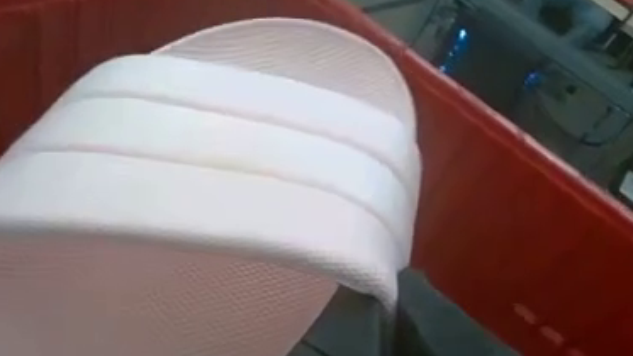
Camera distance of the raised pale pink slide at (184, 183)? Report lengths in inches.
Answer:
Roughly 4.2in from the viewpoint.
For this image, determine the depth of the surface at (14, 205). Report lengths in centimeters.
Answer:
Its depth is about 10.1cm.
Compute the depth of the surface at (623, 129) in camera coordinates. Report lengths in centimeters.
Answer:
It's roughly 297.2cm from the lens.
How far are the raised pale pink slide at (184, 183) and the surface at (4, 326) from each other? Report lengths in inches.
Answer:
Straight line: 2.0in.
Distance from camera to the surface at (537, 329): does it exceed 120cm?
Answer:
No.
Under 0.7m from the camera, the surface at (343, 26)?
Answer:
Yes.
